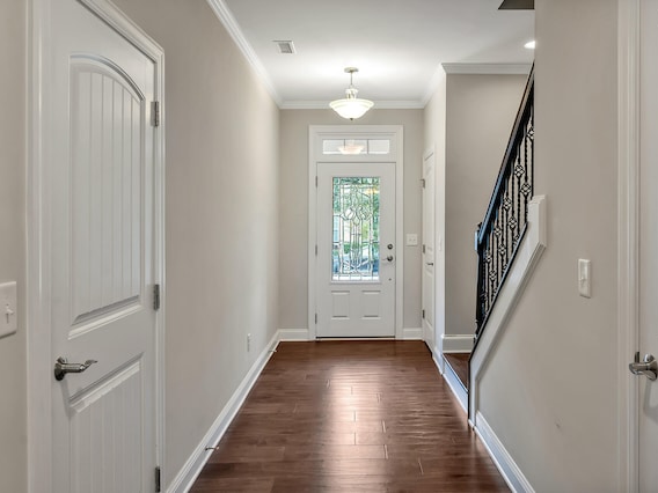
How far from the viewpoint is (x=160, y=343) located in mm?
1955

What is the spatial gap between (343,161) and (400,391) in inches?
106

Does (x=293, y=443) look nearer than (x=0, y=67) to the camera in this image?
No

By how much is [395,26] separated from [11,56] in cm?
275

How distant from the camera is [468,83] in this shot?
4282 millimetres

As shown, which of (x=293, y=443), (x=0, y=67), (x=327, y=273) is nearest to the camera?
(x=0, y=67)

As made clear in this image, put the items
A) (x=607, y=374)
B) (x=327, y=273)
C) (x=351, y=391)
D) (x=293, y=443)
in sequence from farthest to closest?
(x=327, y=273) > (x=351, y=391) > (x=293, y=443) > (x=607, y=374)

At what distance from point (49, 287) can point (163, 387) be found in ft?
3.07

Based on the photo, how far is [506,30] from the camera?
3.47 metres

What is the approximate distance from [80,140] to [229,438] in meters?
2.13

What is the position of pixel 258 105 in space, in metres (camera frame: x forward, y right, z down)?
(4.25, -0.62, -1.23)

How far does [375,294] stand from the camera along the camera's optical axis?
550cm

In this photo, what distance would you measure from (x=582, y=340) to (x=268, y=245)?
350 centimetres

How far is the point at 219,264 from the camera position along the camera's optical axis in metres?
2.97

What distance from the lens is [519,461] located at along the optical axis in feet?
7.52

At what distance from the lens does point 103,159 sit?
1.49 metres

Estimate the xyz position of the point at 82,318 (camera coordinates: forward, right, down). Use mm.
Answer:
(1383, -711, 209)

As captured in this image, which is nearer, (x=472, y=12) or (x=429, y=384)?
(x=472, y=12)

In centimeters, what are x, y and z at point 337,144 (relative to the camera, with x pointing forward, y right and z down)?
(552, 9, -116)

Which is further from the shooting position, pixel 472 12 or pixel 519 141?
pixel 472 12

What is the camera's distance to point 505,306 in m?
2.44

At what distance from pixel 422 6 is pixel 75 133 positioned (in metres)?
2.41

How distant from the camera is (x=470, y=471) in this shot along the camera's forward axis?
255 cm
